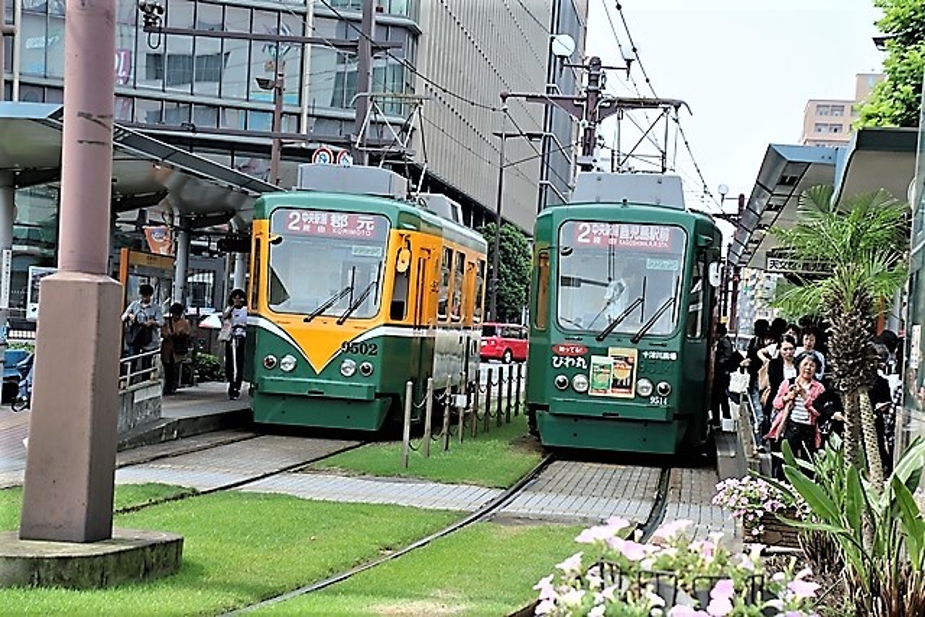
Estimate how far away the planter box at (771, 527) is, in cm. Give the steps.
Endpoints: (742, 530), (798, 531)
True span ~ 37.0 cm
Span in pixels = sqrt((798 - 742)**2 + (531 - 530)**2) = 56 px
Focal length ~ 1550 px
Depth = focal length * true span / span in pixels = 1550 * 37.0 / 56 = 1024.1 cm
